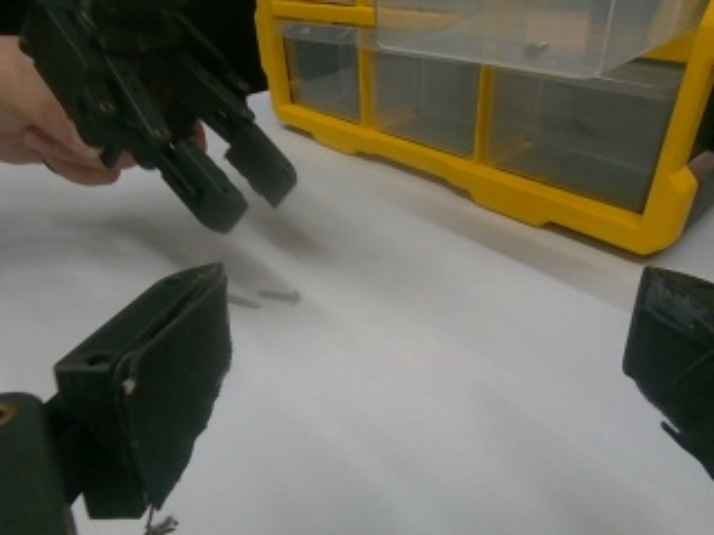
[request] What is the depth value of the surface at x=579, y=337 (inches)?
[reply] Somewhere near 8.9 in.
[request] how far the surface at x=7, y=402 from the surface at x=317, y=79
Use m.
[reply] 0.423 m
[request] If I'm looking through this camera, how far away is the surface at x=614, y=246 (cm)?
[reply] Roughly 28.9 cm.
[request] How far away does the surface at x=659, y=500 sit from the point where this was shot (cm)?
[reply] Depth: 15.9 cm.
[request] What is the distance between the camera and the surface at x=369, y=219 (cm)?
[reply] Somewhere near 33.3 cm.
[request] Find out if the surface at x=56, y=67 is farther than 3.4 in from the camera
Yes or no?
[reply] Yes
